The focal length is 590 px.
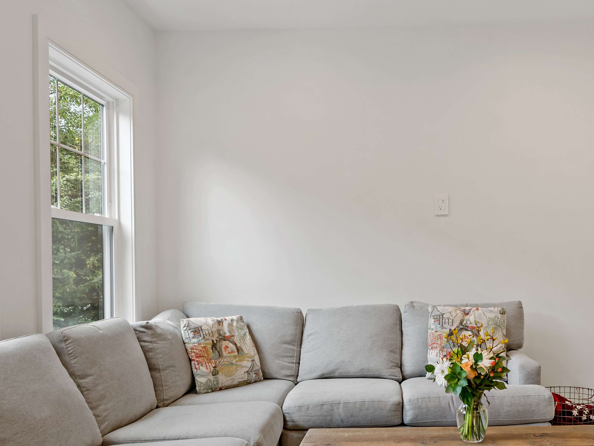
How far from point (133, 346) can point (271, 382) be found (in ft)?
2.62

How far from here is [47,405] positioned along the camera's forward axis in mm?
2038

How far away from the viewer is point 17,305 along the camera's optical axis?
2501 millimetres

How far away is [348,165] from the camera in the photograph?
3789mm

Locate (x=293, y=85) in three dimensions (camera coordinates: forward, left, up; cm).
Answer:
(389, -1, 86)

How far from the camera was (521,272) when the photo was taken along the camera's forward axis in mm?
3536

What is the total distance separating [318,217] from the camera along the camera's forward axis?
3.79 meters

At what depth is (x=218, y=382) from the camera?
309cm

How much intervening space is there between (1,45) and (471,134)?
8.25ft

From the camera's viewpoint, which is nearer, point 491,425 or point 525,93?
point 491,425

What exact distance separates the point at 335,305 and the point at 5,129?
6.65ft

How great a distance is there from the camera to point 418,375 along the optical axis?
3.27m

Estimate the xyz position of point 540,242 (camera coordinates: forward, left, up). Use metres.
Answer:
(3.53, -1.55, -0.12)

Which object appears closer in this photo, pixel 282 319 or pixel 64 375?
pixel 64 375

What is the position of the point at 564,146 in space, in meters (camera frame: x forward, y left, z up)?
(3.56, -1.71, 0.48)

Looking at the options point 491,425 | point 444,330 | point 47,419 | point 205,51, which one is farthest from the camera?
point 205,51

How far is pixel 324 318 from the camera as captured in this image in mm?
3458

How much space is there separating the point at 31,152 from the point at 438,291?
7.61ft

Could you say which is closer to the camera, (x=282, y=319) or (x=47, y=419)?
(x=47, y=419)

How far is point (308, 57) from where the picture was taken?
3888mm

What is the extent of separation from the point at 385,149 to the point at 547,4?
1.27 metres

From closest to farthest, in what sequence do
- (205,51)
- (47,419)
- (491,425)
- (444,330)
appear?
(47,419), (491,425), (444,330), (205,51)

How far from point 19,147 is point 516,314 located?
2637 mm
